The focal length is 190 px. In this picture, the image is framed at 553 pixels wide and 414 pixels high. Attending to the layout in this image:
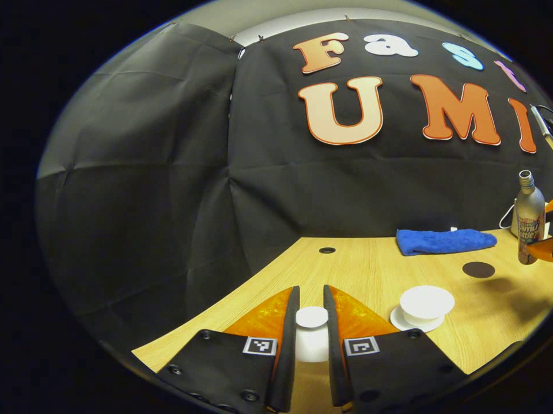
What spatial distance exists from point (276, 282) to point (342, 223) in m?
0.39

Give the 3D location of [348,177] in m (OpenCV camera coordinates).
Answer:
(0.255, -0.120, 0.614)

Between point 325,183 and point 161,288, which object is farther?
point 325,183

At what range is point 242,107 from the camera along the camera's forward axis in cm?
69.2

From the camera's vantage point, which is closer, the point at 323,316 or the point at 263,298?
the point at 323,316

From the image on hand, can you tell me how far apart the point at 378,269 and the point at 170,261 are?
581 mm

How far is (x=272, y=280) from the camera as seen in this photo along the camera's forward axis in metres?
0.42

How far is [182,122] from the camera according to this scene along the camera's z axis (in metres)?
0.49

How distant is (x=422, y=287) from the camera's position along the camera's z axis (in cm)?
19.1

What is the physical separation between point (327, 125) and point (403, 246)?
1.803 ft

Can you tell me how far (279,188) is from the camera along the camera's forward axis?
28.11 inches

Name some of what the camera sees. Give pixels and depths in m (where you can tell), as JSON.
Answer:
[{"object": "dark round coaster", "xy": [478, 268]}, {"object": "water bottle", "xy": [529, 221]}, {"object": "folded blue towel", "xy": [445, 241], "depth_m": 0.380}, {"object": "white teacup lid", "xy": [311, 317], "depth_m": 0.091}]

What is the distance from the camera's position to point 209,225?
620mm

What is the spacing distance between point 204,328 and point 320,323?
264 millimetres

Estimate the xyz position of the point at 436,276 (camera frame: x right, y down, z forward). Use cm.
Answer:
(35.5, 18.6, 27.2)

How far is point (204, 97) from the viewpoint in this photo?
1.835ft

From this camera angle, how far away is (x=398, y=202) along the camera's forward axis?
21.44 inches

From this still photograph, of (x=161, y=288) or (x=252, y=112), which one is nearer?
(x=161, y=288)
